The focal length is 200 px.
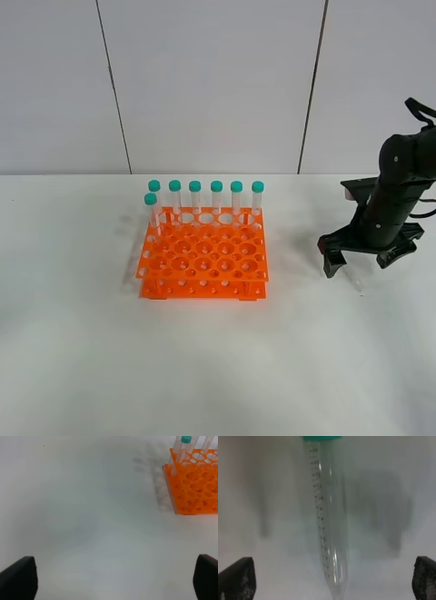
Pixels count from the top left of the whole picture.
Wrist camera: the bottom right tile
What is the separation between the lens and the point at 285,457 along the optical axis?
0.452ft

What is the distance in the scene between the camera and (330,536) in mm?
151

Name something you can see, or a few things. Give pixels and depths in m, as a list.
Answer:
- test tube [328,521]: 0.149 m

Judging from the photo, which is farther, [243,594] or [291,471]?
[291,471]

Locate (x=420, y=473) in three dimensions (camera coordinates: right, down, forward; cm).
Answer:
(6.3, -3.0, 13.9)

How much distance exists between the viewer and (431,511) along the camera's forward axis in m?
0.14

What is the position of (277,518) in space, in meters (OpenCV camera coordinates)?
(-0.035, -0.001, 0.147)

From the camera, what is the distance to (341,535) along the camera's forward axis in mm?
151

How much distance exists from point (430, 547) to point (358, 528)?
0.178 feet

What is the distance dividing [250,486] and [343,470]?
65mm

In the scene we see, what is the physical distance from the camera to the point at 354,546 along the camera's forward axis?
0.15 meters

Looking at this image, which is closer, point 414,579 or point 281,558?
point 414,579

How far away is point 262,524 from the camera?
149mm

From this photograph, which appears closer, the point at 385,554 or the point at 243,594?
the point at 243,594

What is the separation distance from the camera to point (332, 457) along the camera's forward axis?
13.8 cm

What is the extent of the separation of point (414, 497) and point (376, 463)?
0.118ft

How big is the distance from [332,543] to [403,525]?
0.175 feet

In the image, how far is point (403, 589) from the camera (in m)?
0.16
